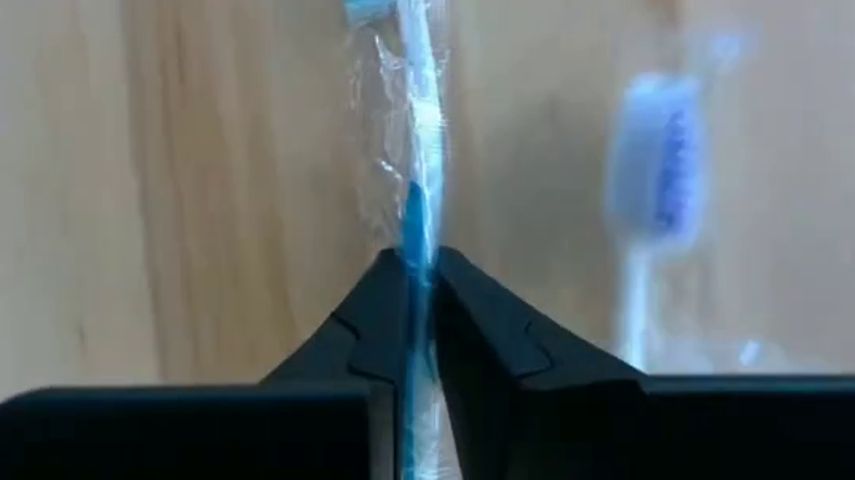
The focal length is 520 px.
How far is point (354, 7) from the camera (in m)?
0.107
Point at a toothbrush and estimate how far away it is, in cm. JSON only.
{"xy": [656, 192], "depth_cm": 10.1}
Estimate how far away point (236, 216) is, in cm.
11.6
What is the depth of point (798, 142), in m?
0.103
